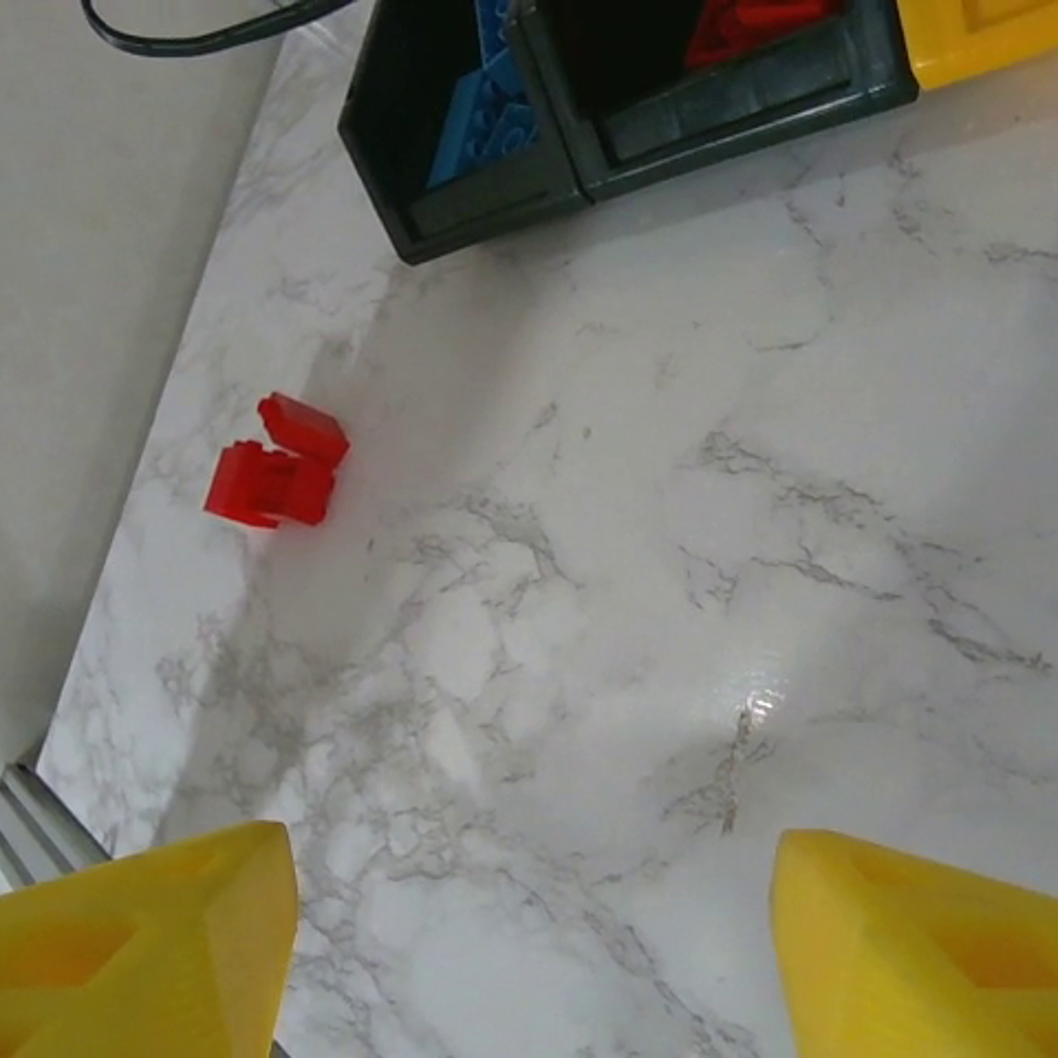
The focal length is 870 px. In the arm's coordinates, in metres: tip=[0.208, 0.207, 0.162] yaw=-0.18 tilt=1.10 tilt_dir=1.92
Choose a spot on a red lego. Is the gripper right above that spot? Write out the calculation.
Red lego: pixel (300, 428)
Spot straight below the gripper: (1009, 914)
Gap right in the picture ≈ -0.273 m
Gap up in the picture ≈ 0.230 m
Picture right, in the arm's axes = (cos(yaw), sin(yaw)) = (cos(-0.18), sin(-0.18)) = (0.984, -0.179)
Picture up, in the arm's axes = (-sin(yaw), cos(yaw)) = (0.179, 0.984)
Move = gap right · picture right + gap up · picture up = -0.273 · (0.984, -0.179) + 0.230 · (0.179, 0.984) = (-0.227, 0.275) m
New position = tip + move = (0.208, 0.207) + (-0.227, 0.275) = (-0.019, 0.482) m
Distance to move = √((-0.227)² + 0.275²) = 0.357 m
Lined up (within 0.02 m)? 0.357 ≥ 0.02, so no
